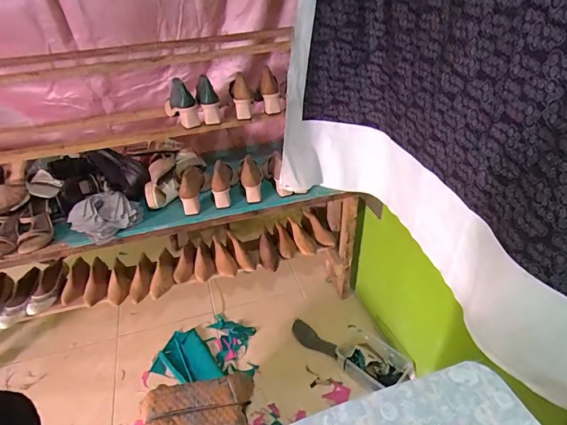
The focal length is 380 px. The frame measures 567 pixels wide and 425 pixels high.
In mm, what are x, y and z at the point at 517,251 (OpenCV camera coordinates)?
(424, 70, 691)

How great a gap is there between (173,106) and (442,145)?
0.809m

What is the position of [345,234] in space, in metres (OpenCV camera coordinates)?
(0.245, 0.086, 1.508)

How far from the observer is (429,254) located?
40.35 inches

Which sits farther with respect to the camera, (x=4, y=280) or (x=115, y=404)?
(x=4, y=280)

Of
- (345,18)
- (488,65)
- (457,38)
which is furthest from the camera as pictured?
(345,18)

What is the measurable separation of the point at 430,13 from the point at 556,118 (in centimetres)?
45.7

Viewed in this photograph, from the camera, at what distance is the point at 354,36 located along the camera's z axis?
1162 mm

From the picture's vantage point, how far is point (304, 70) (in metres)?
1.174

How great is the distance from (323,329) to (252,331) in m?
0.308

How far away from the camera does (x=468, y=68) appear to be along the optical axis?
80.2 centimetres

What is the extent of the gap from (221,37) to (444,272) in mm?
1061

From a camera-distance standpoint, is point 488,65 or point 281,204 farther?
point 281,204

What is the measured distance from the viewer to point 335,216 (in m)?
1.630

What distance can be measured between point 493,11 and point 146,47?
1020 mm

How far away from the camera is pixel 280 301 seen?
5.630ft

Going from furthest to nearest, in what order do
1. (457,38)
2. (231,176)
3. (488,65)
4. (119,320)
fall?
(119,320), (231,176), (457,38), (488,65)

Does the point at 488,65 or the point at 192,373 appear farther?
the point at 192,373

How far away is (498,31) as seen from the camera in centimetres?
70.1

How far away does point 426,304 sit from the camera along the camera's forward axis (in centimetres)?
146.4

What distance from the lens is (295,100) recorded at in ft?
3.973

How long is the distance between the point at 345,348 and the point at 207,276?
618 mm

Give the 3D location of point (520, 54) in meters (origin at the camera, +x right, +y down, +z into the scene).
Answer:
(0.403, -0.269, 0.648)
